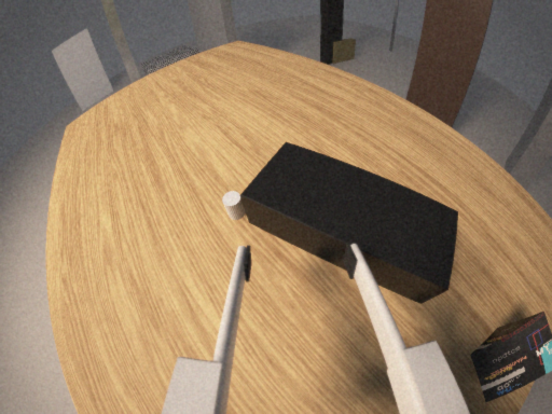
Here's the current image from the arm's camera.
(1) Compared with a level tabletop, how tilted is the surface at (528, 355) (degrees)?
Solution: 53
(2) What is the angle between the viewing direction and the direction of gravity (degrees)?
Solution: 35
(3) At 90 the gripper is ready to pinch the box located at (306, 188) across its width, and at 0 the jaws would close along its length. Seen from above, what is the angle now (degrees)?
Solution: 31
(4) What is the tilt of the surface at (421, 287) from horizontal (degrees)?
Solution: 90
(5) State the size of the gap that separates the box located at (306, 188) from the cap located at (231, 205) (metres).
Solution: 0.009
